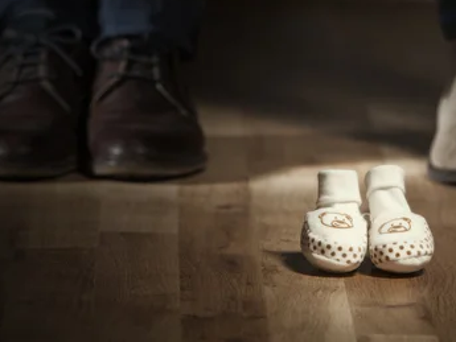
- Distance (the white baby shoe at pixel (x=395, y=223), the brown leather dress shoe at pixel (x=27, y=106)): 0.4 metres
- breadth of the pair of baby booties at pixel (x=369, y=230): 0.1 metres
